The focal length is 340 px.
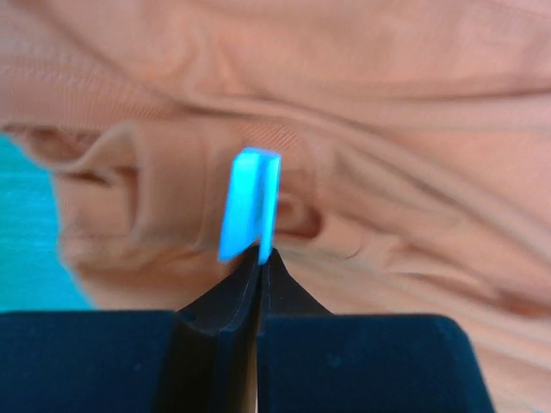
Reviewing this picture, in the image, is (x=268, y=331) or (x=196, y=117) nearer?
(x=268, y=331)

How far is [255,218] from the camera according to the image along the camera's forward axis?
0.132m

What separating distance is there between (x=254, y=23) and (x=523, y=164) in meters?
0.124

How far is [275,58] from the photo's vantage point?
12.0cm

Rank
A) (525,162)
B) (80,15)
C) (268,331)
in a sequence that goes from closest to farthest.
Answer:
(268,331) → (80,15) → (525,162)

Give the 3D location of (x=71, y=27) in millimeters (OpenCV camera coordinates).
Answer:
(-70, -62, 112)

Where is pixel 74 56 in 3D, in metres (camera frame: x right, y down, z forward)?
(-0.071, -0.054, 0.116)

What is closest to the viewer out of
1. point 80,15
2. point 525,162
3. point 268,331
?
point 268,331

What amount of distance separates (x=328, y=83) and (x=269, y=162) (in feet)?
0.121

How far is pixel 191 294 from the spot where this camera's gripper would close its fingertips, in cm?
3.8

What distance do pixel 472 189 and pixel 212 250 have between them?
0.116 m

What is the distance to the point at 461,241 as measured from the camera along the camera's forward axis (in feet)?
0.507

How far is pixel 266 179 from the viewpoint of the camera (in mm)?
125

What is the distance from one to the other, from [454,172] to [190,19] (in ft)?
0.388

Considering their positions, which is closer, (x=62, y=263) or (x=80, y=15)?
(x=80, y=15)

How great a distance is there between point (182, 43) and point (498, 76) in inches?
4.64

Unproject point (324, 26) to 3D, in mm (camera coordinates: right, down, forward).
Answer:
(16, -65, 117)

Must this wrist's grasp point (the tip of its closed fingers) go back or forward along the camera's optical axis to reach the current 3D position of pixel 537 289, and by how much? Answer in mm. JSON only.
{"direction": "forward", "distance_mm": 19}

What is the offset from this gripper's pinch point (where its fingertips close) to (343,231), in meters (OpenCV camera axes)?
(0.035, -0.010, -0.005)

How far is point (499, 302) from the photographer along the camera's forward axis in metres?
0.170

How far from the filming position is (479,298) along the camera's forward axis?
0.168m

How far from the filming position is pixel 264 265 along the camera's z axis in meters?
0.117

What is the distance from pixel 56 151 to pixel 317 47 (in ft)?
0.343

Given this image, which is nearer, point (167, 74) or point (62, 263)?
point (167, 74)

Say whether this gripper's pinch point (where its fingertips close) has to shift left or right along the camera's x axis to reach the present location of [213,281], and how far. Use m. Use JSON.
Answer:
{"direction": "left", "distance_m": 0.022}

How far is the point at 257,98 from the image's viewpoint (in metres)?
0.125

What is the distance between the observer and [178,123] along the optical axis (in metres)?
0.128
